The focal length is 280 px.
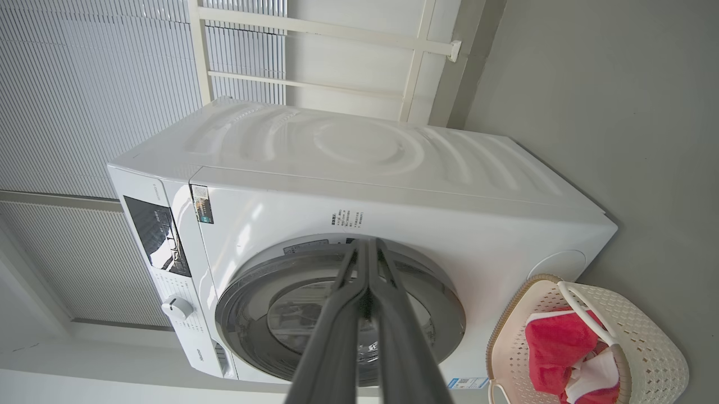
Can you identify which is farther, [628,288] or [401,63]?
[401,63]

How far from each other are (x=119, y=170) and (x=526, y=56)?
3.092ft

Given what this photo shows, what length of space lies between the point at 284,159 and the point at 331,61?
0.782 m

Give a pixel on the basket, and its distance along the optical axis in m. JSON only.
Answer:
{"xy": [645, 330], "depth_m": 0.334}

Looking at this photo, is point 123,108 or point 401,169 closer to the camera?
point 401,169

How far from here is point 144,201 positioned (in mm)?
406

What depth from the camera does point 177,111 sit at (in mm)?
1193

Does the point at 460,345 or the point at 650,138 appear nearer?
the point at 650,138

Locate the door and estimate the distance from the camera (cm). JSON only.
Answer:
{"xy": [438, 313], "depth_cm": 48.0}

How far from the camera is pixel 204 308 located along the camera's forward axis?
0.523 metres

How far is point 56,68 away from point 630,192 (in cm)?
191.9

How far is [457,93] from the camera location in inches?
40.09

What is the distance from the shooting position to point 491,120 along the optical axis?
2.954 feet

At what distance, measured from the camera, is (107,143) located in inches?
50.02

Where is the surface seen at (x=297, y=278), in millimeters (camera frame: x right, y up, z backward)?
(-97, -124, -442)

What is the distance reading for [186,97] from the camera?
116.4 centimetres

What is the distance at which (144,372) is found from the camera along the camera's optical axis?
173.1cm

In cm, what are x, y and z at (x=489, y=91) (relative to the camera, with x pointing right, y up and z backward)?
(44.8, 37.7, -93.0)

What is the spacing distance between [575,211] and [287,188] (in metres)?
0.458
